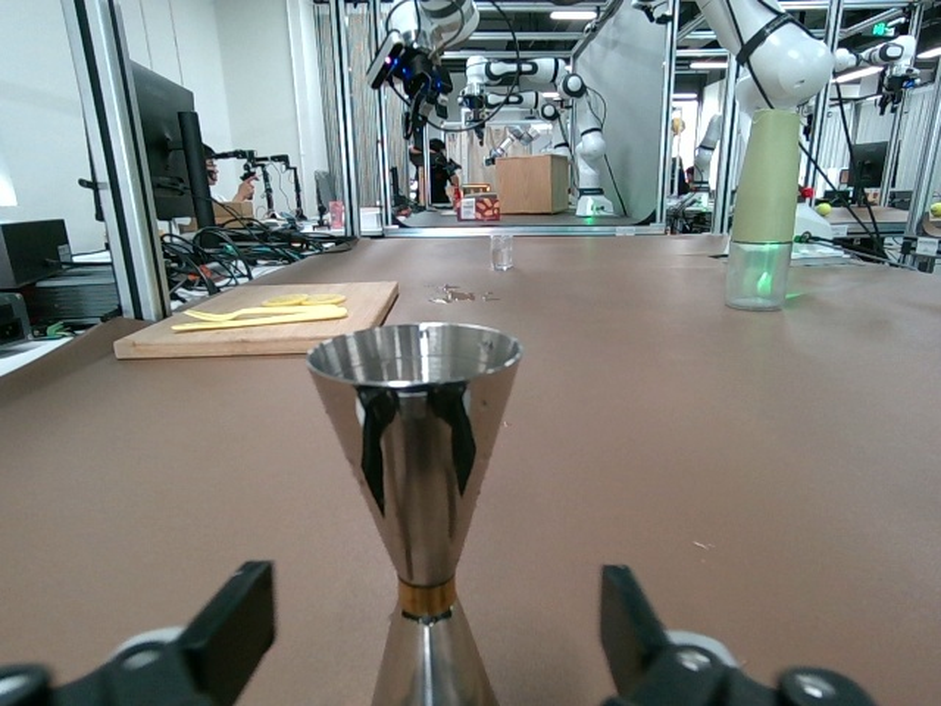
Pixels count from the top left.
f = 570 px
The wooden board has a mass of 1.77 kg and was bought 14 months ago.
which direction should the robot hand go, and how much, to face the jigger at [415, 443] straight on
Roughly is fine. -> Left: 0 cm / up: 5 cm.
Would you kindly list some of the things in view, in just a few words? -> Metal jigger, wooden board, yellow utensils, bottle, robot arms, cardboard box, cables
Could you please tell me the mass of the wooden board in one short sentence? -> The wooden board has a mass of 1.77 kg.
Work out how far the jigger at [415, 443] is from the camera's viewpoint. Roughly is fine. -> 13 cm.
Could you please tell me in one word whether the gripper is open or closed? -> Open
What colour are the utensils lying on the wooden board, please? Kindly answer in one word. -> Yellow
